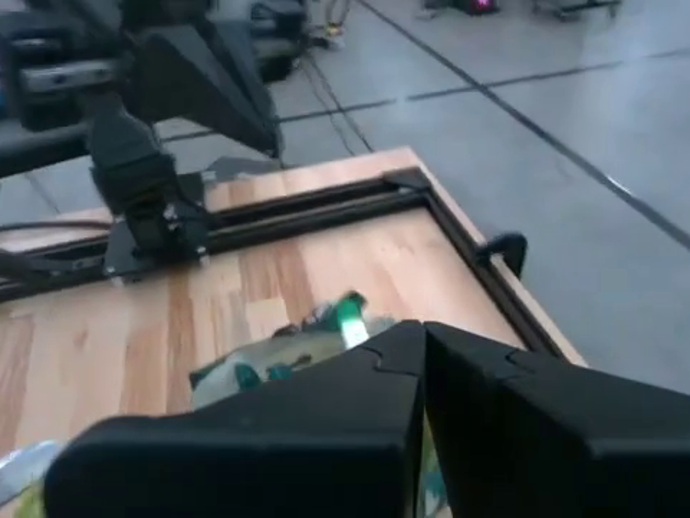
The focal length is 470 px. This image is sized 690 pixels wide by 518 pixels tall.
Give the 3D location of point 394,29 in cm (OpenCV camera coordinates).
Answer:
(47.0, -214.1, 434.4)

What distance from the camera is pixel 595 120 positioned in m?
2.730

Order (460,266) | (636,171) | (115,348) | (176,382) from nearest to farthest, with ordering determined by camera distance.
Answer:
(176,382) → (115,348) → (460,266) → (636,171)

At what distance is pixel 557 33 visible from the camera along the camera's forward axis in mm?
3971

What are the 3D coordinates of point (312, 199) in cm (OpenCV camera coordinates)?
(-4.5, -8.6, 68.7)

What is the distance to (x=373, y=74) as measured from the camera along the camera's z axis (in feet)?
11.613

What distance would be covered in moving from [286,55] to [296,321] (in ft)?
0.944

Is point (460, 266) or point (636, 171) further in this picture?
point (636, 171)

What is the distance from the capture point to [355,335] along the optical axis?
29.2 cm

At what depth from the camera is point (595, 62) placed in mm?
3423

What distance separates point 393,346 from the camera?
0.080 m

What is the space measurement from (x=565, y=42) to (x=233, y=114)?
4.397 meters

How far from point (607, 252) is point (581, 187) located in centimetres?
49.1

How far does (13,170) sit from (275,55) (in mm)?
674

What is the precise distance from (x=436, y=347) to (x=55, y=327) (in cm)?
58.6

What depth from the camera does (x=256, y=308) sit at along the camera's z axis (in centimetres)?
55.0

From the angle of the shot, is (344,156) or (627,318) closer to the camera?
(627,318)

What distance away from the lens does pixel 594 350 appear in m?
1.485

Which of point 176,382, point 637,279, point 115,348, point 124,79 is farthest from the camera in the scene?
point 637,279

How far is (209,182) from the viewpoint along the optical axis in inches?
29.43

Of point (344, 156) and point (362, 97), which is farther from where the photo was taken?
point (362, 97)

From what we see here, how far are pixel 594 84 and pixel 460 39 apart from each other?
1.370m

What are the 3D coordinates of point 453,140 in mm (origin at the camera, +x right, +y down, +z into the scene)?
(632, -686, 2671)
